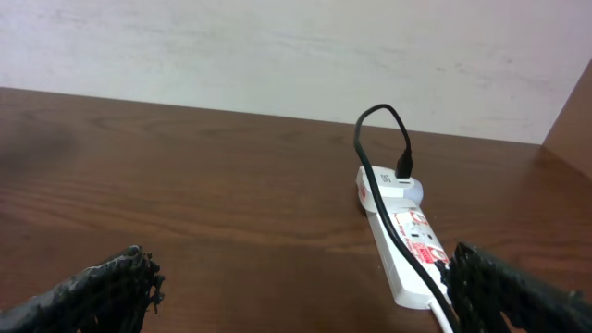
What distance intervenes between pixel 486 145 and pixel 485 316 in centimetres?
59.0

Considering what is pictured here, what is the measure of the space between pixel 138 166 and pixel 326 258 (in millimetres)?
292

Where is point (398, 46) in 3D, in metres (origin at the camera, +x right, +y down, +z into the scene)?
(0.191, -0.215, 0.543)

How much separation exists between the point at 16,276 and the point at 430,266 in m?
0.371

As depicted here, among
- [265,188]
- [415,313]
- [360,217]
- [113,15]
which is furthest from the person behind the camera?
[113,15]

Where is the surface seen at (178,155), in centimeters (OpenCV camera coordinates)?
(-17.3, -1.4, 45.0)

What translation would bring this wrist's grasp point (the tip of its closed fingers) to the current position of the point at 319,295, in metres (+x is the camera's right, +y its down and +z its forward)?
(0.024, 0.084, 0.177)

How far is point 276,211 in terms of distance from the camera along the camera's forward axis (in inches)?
14.27

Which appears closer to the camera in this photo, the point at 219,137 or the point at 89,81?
the point at 219,137

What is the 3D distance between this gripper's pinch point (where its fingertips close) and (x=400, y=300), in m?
0.216

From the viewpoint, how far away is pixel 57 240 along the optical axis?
300mm

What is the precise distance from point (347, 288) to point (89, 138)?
0.451 m

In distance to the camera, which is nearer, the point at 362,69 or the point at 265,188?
the point at 265,188

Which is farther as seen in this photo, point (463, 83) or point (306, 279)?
point (463, 83)

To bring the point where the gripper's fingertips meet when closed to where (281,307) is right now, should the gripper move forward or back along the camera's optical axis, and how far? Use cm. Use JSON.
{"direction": "forward", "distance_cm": 16.4}

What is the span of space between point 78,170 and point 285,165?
0.282 meters

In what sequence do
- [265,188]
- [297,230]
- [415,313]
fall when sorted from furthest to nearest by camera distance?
[265,188], [297,230], [415,313]

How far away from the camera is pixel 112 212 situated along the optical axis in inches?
13.35

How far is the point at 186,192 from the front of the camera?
38.0cm

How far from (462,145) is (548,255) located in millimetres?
268

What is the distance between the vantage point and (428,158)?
50.6 centimetres

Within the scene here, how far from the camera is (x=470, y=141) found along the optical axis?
580 mm

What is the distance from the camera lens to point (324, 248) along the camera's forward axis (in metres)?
0.319

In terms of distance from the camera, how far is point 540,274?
0.310 metres

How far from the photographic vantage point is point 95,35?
0.517 meters

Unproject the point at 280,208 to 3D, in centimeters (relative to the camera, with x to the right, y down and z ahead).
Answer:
(-1.6, 5.3, 36.8)

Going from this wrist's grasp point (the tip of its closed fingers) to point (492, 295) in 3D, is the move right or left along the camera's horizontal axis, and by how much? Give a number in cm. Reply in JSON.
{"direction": "right", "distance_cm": 4.8}
